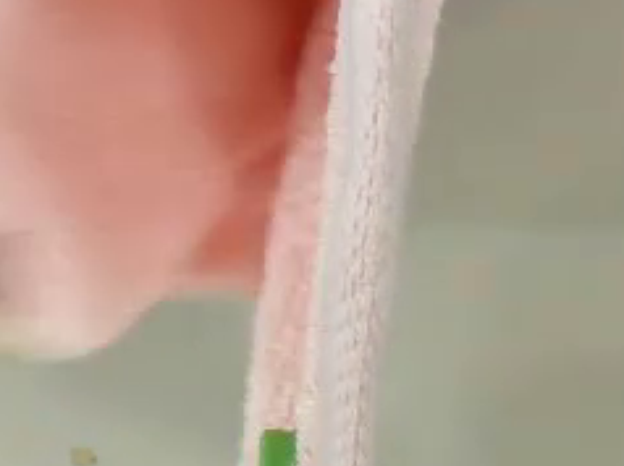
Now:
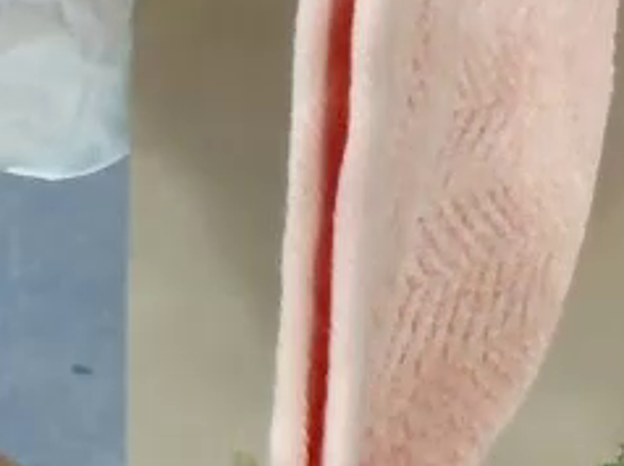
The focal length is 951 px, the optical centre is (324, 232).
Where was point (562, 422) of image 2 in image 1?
[417, 395]
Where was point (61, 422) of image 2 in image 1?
out of view
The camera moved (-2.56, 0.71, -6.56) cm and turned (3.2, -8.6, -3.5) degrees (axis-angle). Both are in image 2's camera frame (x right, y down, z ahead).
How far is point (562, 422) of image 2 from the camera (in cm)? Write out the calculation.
Match in image 1: (417, 395)
Lens distortion: too large to triangulate
Estimated depth ≈ 57.9 cm
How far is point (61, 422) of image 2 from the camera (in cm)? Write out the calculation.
Match in image 1: out of view, so can't triangulate
Estimated depth ≈ 188.6 cm
